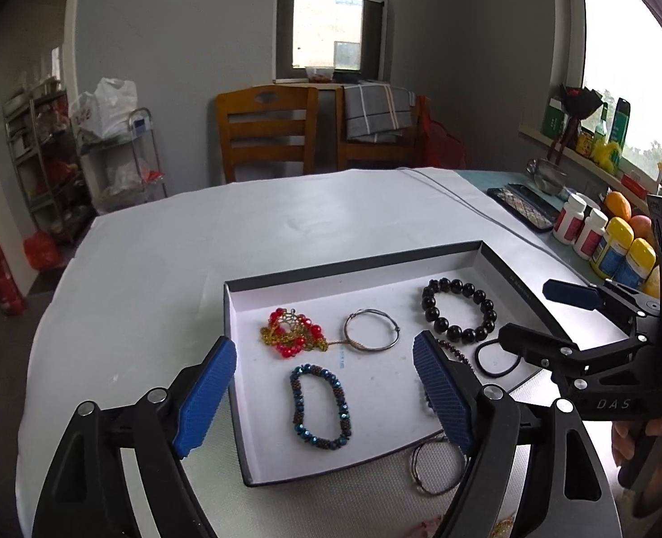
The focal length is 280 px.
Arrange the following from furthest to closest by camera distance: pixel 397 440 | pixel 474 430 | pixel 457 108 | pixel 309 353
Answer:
pixel 457 108 → pixel 309 353 → pixel 397 440 → pixel 474 430

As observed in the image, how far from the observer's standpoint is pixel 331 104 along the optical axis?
0.999m

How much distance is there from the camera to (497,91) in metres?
0.827

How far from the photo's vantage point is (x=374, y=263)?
0.890 feet

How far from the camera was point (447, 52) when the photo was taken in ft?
3.141

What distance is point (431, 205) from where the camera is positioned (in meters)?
0.450

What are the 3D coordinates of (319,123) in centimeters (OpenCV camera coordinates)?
(-4.5, -60.6, 104.4)

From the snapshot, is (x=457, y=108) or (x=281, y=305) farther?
(x=457, y=108)

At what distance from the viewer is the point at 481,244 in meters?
0.303

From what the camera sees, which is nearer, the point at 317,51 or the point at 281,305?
the point at 281,305

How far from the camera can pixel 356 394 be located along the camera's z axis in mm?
199

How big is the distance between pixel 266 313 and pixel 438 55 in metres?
1.448

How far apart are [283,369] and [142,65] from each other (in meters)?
1.249

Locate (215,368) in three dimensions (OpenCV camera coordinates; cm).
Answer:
(-4.2, 3.7, 9.1)

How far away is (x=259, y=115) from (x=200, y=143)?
284 mm

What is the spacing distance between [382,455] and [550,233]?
1.735 ft

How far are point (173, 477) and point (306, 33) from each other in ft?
4.645

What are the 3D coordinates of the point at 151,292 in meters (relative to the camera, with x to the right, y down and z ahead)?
(-0.206, 0.028, 0.269)

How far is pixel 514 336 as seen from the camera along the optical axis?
13.8 cm

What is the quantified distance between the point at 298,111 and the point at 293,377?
43.43 inches

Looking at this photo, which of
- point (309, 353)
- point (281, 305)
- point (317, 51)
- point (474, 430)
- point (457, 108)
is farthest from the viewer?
point (457, 108)

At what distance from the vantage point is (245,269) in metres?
0.307

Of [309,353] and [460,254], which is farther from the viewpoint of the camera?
[460,254]
